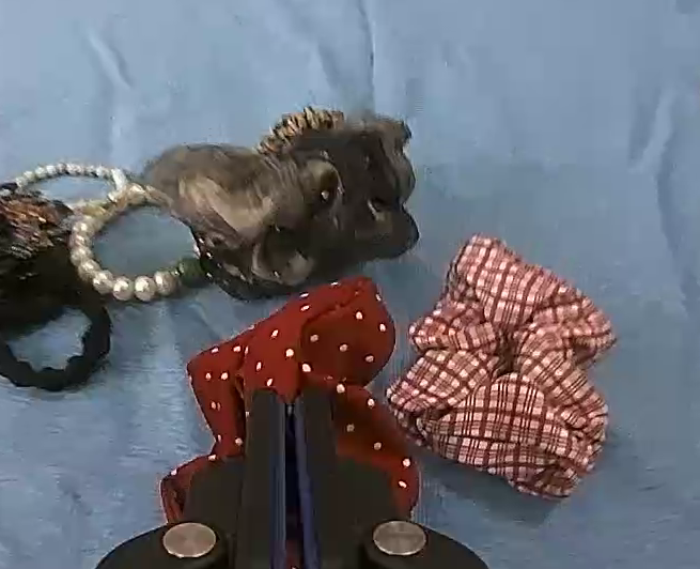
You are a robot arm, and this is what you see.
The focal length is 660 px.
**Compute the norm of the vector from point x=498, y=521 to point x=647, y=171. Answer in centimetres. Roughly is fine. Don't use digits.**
Twenty-two centimetres.

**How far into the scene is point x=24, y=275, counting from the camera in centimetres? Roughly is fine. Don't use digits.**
Twenty-four centimetres.

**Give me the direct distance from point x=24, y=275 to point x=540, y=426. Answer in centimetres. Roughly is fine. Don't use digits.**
Twenty centimetres.

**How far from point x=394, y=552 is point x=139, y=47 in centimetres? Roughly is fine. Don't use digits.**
Thirty-nine centimetres.

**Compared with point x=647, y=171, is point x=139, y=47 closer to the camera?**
No.

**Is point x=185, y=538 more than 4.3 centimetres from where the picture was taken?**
Yes.

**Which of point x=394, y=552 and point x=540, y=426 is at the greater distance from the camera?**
Point x=540, y=426.

